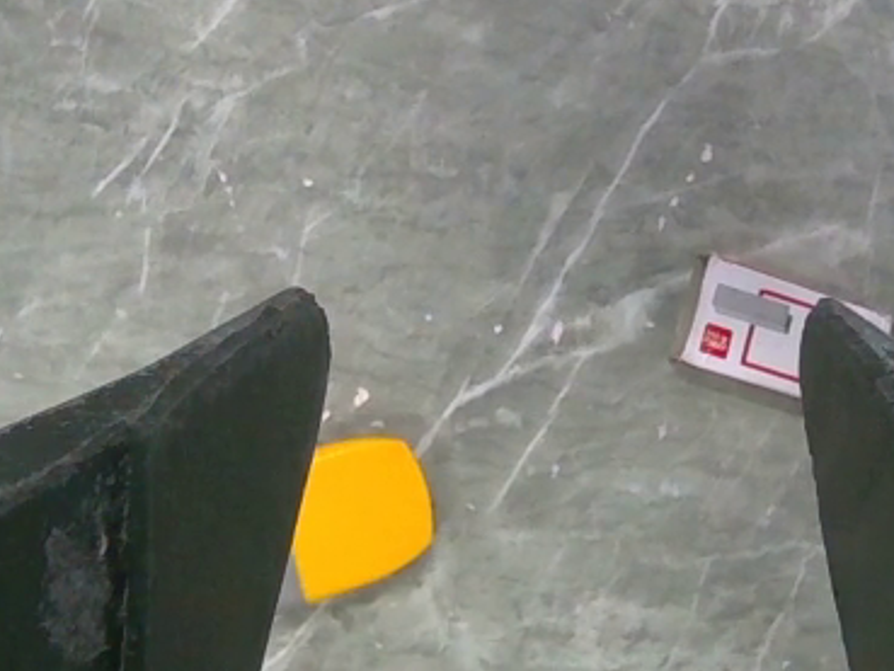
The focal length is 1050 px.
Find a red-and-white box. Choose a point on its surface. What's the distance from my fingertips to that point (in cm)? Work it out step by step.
Where the fingertips would meet: pixel (560, 316), depth: about 14.9 cm
Red-and-white box: pixel (745, 333), depth: about 35.1 cm
Ahead = object depth - fingertip depth = 35.1 - 14.9 = 20.2 cm
Right of the fingertips: about 5.4 cm
Down from the fingertips: about 2.9 cm
Total distance = sqrt(ahead^2 + right^2 + down^2) = sqrt(20.2^2 + 5.4^2 + 2.9^2) = 21.1 cm
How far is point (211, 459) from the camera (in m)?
0.106
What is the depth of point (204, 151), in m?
0.339
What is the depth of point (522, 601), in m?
0.338
